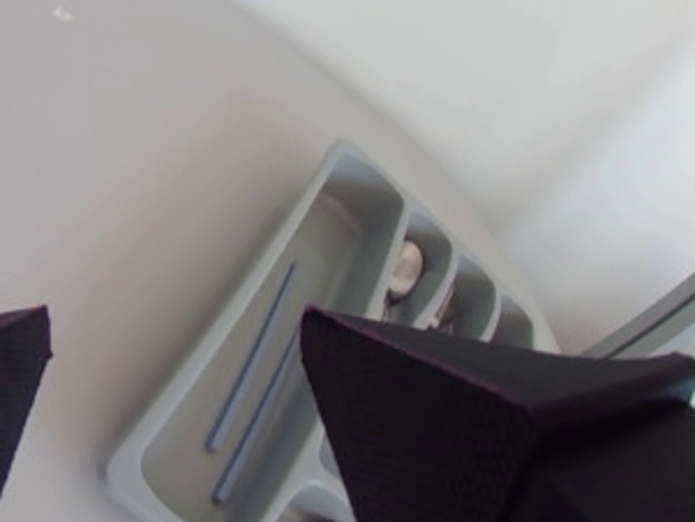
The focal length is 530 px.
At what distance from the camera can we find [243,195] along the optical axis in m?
0.431

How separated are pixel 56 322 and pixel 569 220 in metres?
0.767

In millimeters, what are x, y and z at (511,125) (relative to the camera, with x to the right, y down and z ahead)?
(247, -182, 725)

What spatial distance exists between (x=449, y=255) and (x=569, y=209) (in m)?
0.416

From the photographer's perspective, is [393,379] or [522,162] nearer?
[393,379]

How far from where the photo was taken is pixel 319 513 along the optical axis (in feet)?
0.960

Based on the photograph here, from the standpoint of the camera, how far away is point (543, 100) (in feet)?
2.275

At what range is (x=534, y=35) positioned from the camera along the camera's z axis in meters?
0.638

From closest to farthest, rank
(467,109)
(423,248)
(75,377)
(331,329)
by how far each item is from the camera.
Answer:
(331,329) < (75,377) < (423,248) < (467,109)

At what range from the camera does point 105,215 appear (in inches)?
12.78

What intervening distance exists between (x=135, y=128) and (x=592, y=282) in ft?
2.643

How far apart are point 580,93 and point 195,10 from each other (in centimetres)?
54.3

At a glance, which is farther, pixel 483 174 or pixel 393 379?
pixel 483 174

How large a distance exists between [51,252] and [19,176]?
0.062 meters

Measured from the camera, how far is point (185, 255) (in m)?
0.354

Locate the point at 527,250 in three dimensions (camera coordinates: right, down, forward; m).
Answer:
(0.309, -0.008, 0.858)

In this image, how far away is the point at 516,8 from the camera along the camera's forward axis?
61.8cm

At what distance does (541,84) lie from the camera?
67.9cm

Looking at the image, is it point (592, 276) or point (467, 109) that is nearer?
point (467, 109)

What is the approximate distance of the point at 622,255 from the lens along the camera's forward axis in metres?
0.834

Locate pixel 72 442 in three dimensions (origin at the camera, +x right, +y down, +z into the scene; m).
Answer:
(-0.134, 0.099, 0.234)

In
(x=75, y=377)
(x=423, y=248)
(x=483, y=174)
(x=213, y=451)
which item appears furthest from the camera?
(x=483, y=174)

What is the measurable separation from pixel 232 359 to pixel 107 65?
28.6 centimetres
